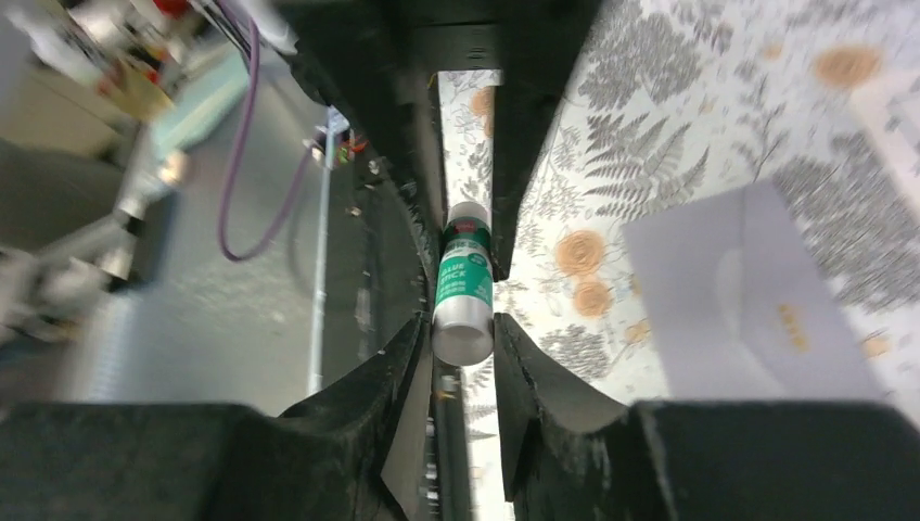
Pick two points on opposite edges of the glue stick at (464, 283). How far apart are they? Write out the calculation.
True span ≈ 1.8 cm
Edges: (437, 283), (492, 283)
Span in pixels = 492 − 437 = 55 px
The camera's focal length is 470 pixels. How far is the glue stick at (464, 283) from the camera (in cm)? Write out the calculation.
Depth = focal length × true span / span in pixels = 470 × 1.8 / 55 = 15.4 cm
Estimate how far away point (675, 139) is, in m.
0.384
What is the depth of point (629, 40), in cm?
44.7
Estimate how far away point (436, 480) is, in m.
0.363
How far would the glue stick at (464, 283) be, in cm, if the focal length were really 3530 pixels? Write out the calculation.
Depth = focal length × true span / span in pixels = 3530 × 1.8 / 55 = 115.5 cm
